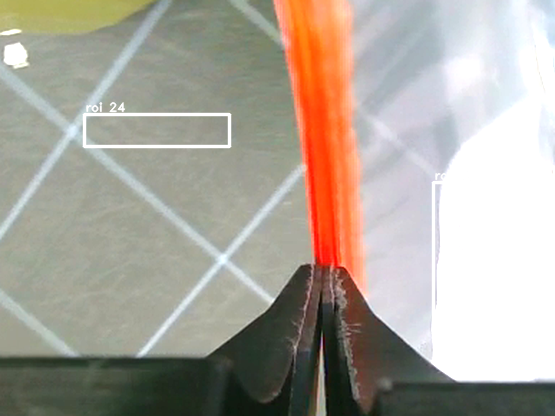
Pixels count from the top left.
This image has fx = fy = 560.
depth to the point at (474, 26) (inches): 9.9
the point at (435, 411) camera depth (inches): 1.3
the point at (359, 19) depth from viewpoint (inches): 10.2
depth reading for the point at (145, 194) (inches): 12.1
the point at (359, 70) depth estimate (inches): 10.5
